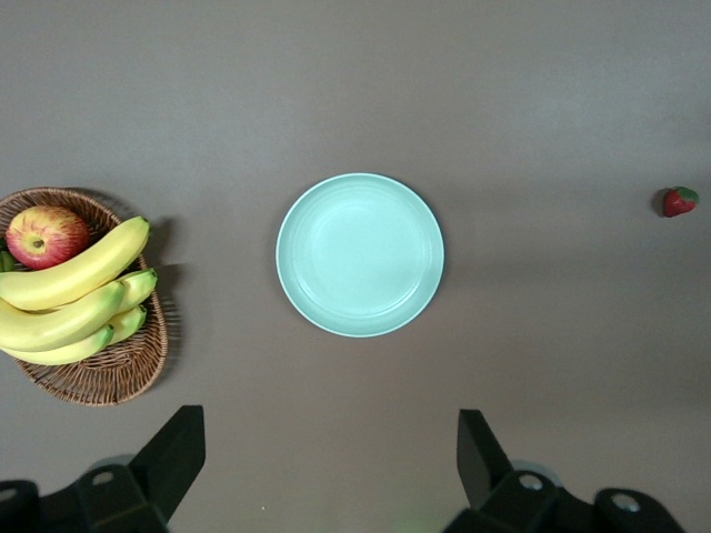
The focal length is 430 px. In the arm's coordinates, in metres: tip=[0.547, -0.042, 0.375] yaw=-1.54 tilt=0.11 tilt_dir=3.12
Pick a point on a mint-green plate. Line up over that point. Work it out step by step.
Mint-green plate: pixel (359, 243)
Going straight down, the gripper lands at: (352, 260)
Gap right in the image ~ 0.009 m
Gap up in the image ~ 0.021 m
Image right, in the arm's axes = (cos(yaw), sin(yaw)) = (cos(-1.54), sin(-1.54)) = (0.031, -1.000)
Image up, in the arm's axes = (-sin(yaw), cos(yaw)) = (1.000, 0.031)
Move = gap right * image right + gap up * image up = 0.009 * (0.031, -1.000) + 0.021 * (1.000, 0.031) = (0.021, -0.008) m
Target = tip + move = (0.547, -0.042) + (0.021, -0.008) = (0.568, -0.050) m
Distance to move = sqrt(0.021**2 + (-0.008)**2) = 0.022 m
Lined up to begin with (within 0.02 m)? 0.022 >= 0.02, so no
